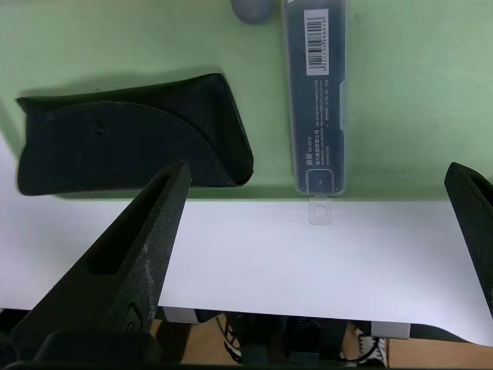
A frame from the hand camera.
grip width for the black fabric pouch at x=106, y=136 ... 7 cm.
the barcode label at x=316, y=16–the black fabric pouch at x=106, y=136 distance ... 15 cm.
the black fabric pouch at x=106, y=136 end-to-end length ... 16 cm.
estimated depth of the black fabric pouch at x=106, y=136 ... 22 cm.
